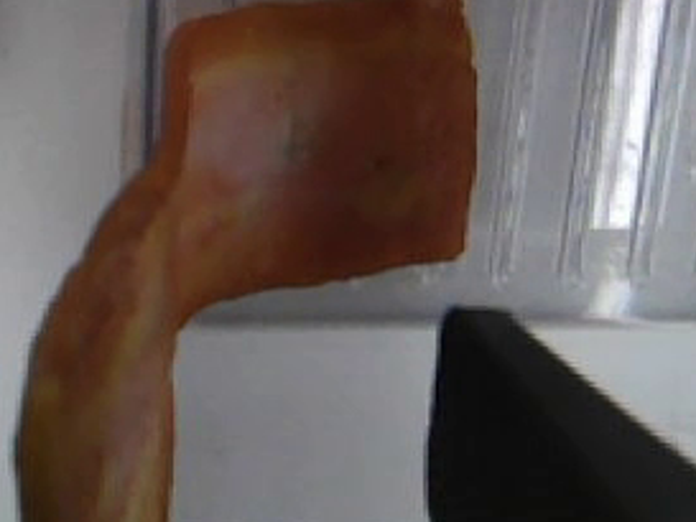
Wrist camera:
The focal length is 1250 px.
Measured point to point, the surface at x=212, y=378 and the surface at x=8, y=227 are 4.1 centimetres apart.
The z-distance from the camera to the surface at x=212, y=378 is 20.2 centimetres.
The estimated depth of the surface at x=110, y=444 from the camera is 10.9 centimetres.
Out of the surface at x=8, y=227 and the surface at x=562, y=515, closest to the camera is the surface at x=562, y=515.
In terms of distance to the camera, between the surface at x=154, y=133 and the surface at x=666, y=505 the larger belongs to the surface at x=154, y=133.
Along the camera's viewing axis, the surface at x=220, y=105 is 17.5 centimetres out.
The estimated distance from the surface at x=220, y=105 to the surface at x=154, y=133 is 1.3 centimetres.
